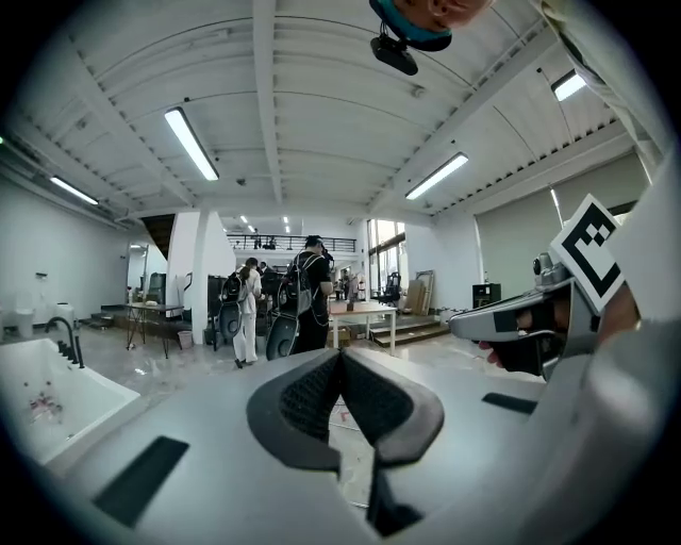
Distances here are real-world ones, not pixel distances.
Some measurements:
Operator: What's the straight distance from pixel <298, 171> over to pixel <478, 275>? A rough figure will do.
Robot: 431 centimetres
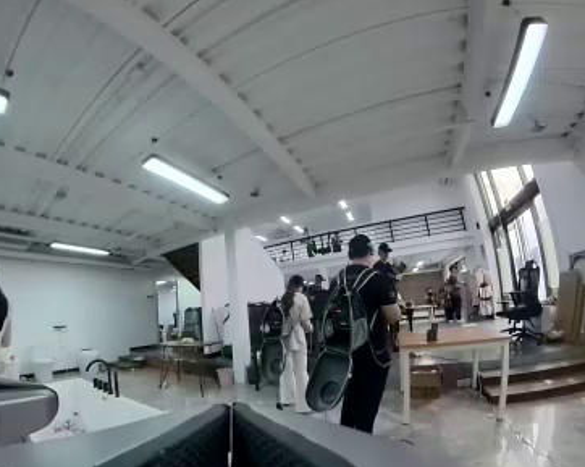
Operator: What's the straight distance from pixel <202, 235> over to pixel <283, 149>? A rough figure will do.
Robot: 279 centimetres
